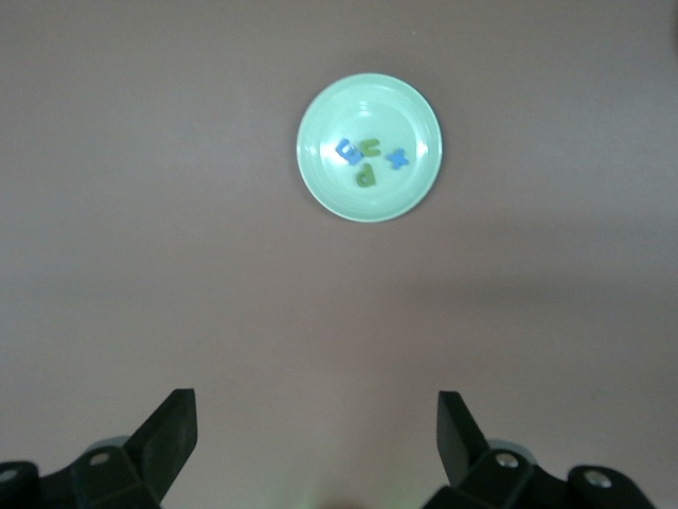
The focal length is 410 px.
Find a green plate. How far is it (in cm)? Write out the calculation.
Pixel: (318, 192)
Edge pixels: (369, 73), (369, 222)
Apparent span = 222 − 73 = 149 px
True span ≈ 20.1 cm
Depth = focal length × true span ÷ apparent span = 410 × 20.1 ÷ 149 = 55.3 cm
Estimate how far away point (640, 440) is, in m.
0.634
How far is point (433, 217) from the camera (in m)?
0.602
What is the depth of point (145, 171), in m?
0.626
